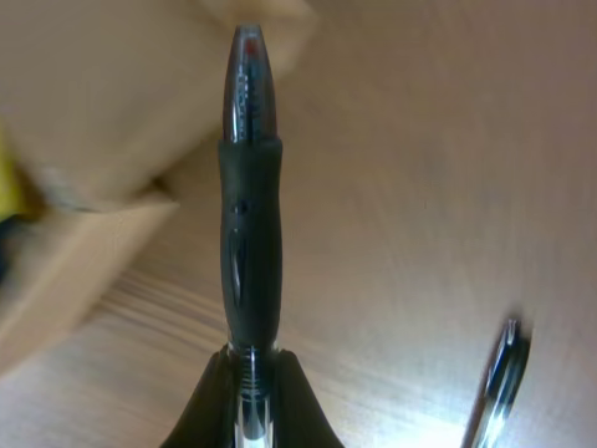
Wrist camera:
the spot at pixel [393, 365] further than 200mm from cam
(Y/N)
Y
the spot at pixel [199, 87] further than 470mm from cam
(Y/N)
N
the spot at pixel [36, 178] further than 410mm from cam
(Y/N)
N
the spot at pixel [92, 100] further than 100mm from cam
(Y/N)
Y
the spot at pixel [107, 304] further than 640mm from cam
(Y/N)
N
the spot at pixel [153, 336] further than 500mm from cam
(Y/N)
N
